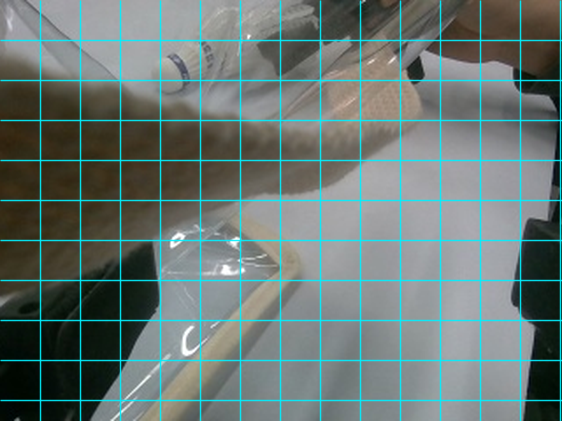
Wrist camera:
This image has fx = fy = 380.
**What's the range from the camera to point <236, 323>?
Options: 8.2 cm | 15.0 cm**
15.0 cm

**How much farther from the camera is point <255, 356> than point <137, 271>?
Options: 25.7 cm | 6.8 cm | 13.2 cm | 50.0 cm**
6.8 cm

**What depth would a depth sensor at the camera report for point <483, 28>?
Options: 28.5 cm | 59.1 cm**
28.5 cm

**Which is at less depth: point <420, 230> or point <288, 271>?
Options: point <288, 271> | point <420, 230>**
point <288, 271>

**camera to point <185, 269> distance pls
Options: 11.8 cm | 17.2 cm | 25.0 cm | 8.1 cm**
17.2 cm

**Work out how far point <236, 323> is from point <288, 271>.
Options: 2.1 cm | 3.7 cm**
3.7 cm

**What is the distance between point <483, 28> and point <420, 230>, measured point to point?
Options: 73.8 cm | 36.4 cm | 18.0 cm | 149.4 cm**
18.0 cm

